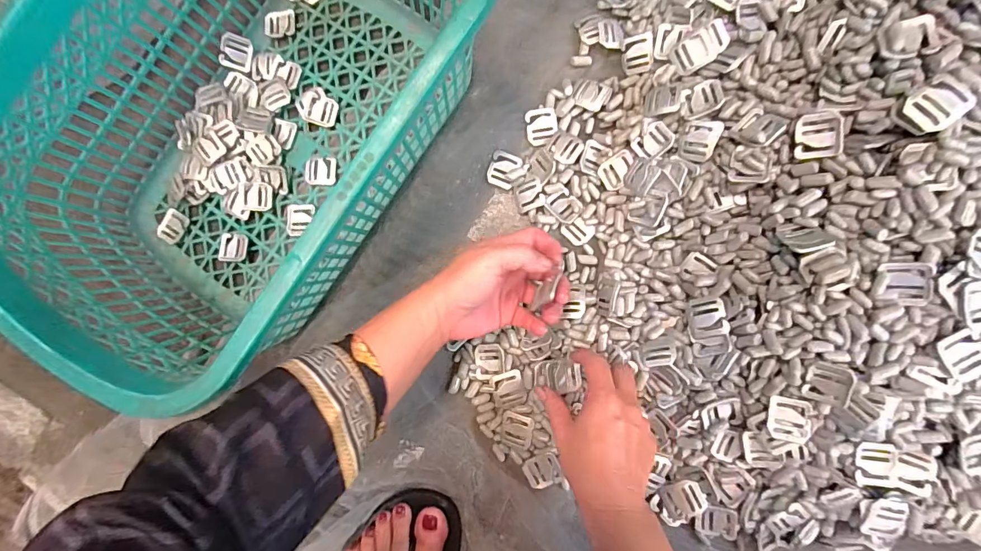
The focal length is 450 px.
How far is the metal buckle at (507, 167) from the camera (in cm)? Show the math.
Edge pixels: (510, 153), (497, 187)
True span: about 3.7 cm
Span in the image = sqrt((510 - 497)^2 + (187 - 153)^2) = 36 px
Depth = focal length * true span / span in the image = 450 * 3.7 / 36 = 46.2 cm
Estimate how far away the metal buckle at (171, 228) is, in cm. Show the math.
Edge pixels: (181, 213), (164, 241)
True span: about 3.7 cm
Span in the image = sqrt((181 - 164)^2 + (241 - 213)^2) = 33 px
Depth = focal length * true span / span in the image = 450 * 3.7 / 33 = 50.5 cm
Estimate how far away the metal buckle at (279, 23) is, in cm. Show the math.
Edge pixels: (263, 23), (295, 23)
True span: about 3.5 cm
Span in the image = 295 - 263 = 32 px
Depth = focal length * true span / span in the image = 450 * 3.5 / 32 = 49.2 cm
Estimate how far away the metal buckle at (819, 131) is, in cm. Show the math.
Edge pixels: (793, 134), (844, 134)
True span: about 4.0 cm
Span in the image = 844 - 793 = 51 px
Depth = focal length * true span / span in the image = 450 * 4.0 / 51 = 35.3 cm
